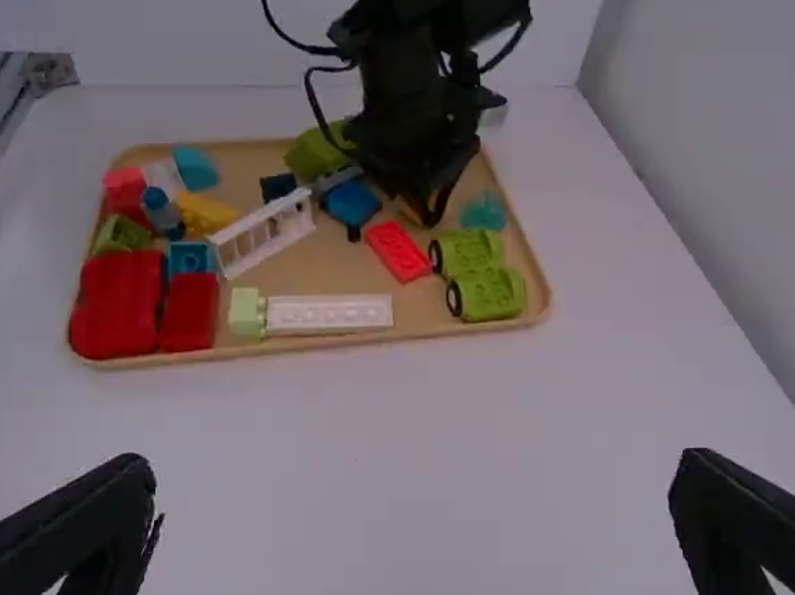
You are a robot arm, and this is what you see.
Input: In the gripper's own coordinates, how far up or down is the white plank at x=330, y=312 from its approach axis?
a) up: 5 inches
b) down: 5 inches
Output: b
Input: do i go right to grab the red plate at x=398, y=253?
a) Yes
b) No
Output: b
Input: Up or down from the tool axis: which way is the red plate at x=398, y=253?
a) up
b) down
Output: b
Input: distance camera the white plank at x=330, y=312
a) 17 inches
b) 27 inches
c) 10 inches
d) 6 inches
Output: a
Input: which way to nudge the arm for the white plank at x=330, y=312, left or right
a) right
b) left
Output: b
